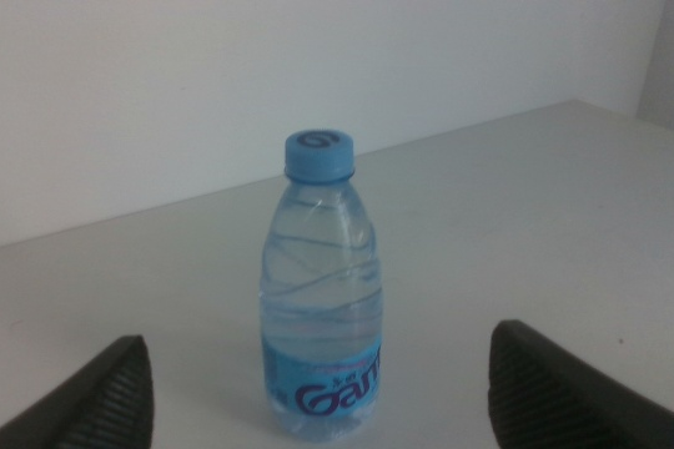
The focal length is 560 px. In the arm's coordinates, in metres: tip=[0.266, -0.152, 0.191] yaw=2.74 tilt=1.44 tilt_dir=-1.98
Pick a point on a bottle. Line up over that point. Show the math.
Bottle: pixel (322, 278)
Where the gripper would land: below the image
Gap right in the image ≈ 0.004 m
Gap up in the image ≈ 0.120 m
Image right, in the arm's axes = (cos(yaw), sin(yaw)) = (cos(2.74), sin(2.74)) = (-0.920, 0.391)
Image up, in the arm's axes = (-sin(yaw), cos(yaw)) = (-0.391, -0.920)
Move = gap right × image right + gap up × image up = 0.004 × (-0.920, 0.391) + 0.120 × (-0.391, -0.920) = (-0.051, -0.109) m
Goal = tip + move = (0.266, -0.152) + (-0.051, -0.109) = (0.215, -0.261) m
Length of the move = √((-0.051)² + (-0.109)²) = 0.120 m
Lined up before moving (within 0.02 m)? 0.120 ≥ 0.02, so no
